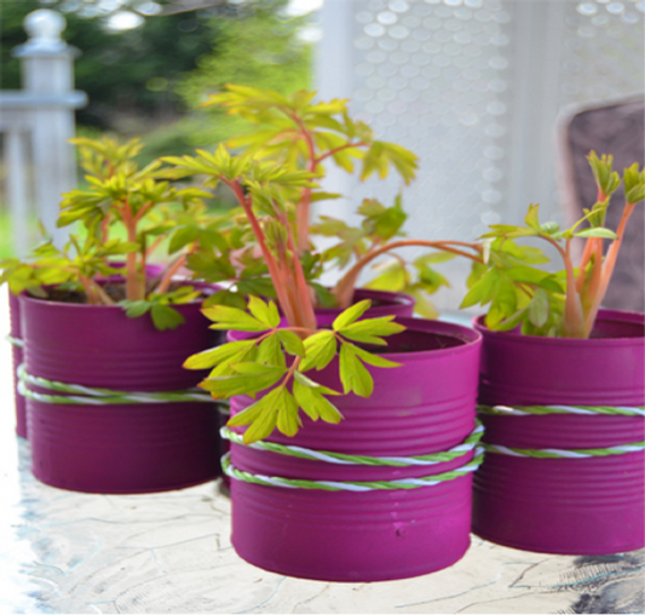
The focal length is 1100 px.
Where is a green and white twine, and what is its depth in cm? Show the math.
Position in the image: (347, 484)
Endpoints: (231, 477), (481, 463)
Size in pixels = sqrt((481 - 231)^2 + (477 - 463)^2) = 250 px
Physical size: about 9.2 cm
Depth = focal length * physical size / size in pixels = 1100 * 9.2 / 250 = 40.5 cm
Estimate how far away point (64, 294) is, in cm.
50.8
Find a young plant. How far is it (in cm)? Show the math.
Position in the image: (297, 189)
Endpoints: (212, 97), (418, 291)
Size in pixels = sqrt((418 - 212)^2 + (291 - 97)^2) = 283 px
Physical size: about 12.1 cm
Depth = focal length * physical size / size in pixels = 1100 * 12.1 / 283 = 47.0 cm
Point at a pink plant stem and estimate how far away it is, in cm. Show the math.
Position in the image: (265, 251)
Endpoints: (235, 182), (294, 322)
Size in pixels = sqrt((294 - 235)^2 + (322 - 182)^2) = 152 px
Physical size: about 5.6 cm
Depth = focal length * physical size / size in pixels = 1100 * 5.6 / 152 = 40.5 cm
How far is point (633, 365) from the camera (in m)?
0.41
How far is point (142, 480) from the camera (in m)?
0.48
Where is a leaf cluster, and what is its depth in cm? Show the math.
Position in the image: (291, 365)
Endpoints: (186, 367), (402, 328)
Size in pixels = sqrt((402 - 186)^2 + (367 - 328)^2) = 219 px
Physical size: about 7.3 cm
Depth = focal length * physical size / size in pixels = 1100 * 7.3 / 219 = 36.7 cm
